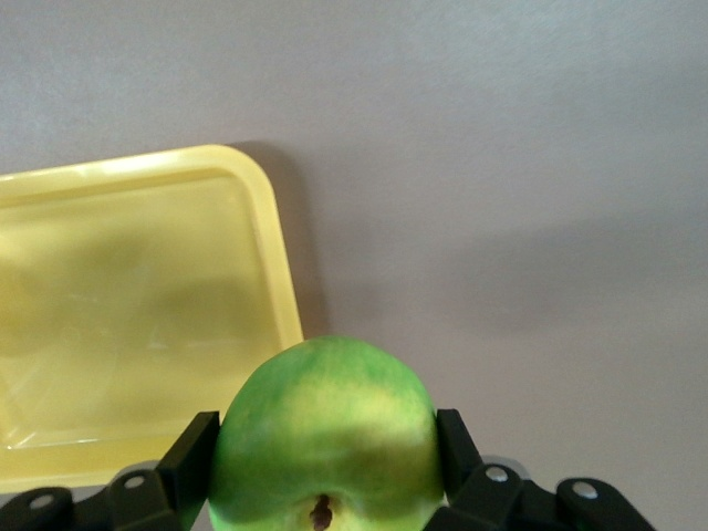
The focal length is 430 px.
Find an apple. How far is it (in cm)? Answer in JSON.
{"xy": [328, 439], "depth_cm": 12.0}
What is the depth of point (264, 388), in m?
0.14
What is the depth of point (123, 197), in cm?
29.9
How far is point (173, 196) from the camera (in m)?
0.30
